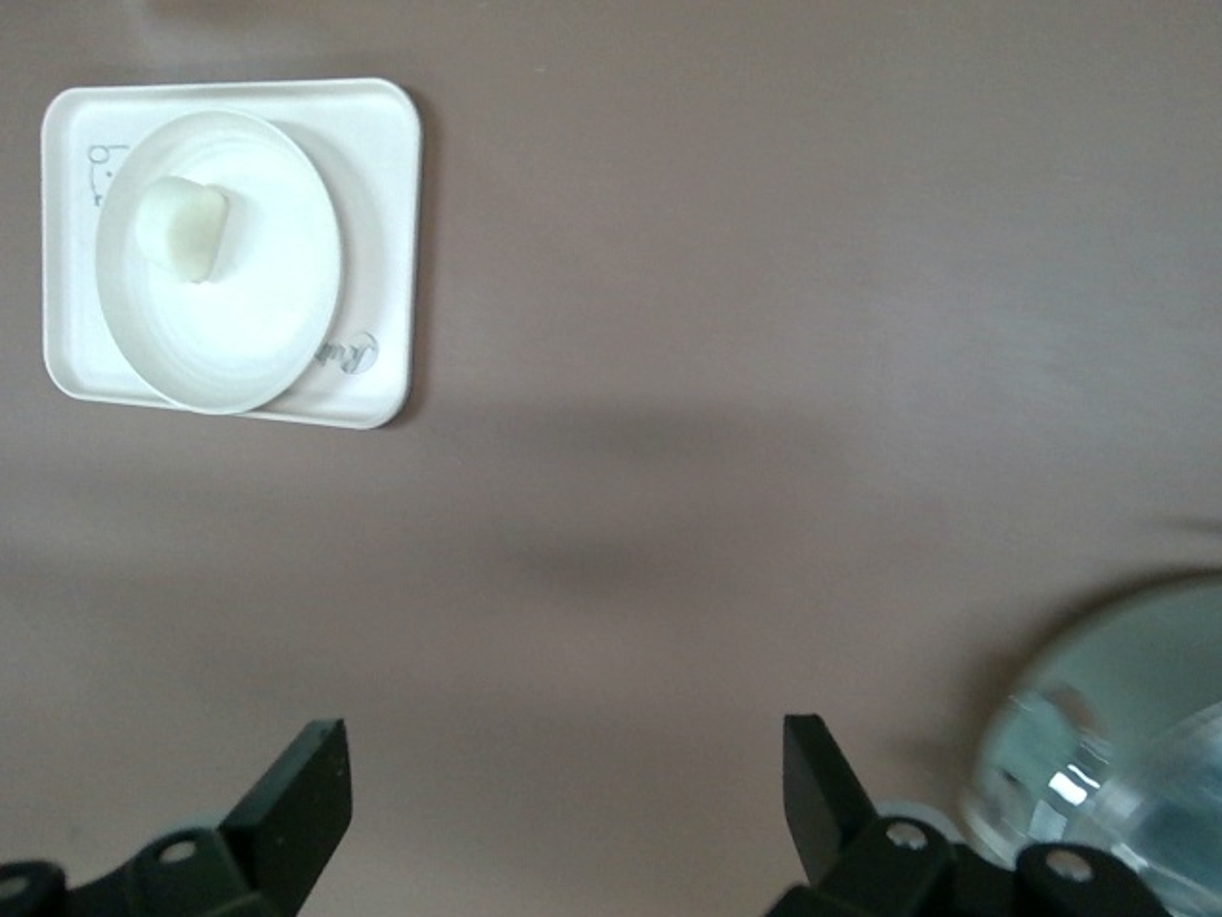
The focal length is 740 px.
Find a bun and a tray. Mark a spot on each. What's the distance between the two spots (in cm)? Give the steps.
Bun: at (184, 222), depth ≈ 46.8 cm
Tray: at (394, 232), depth ≈ 47.0 cm
Difference across the image ≈ 13.5 cm
Depth difference = 47.0 − 46.8 = 0.2 cm
Straight-line distance = √(difference across the image² + depth difference²) = √(13.5² + 0.2²) = 13.5 cm
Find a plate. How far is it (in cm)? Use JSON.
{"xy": [270, 323], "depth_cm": 49.9}
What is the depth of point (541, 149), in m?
0.442
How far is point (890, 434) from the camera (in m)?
0.405
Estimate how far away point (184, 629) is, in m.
0.548
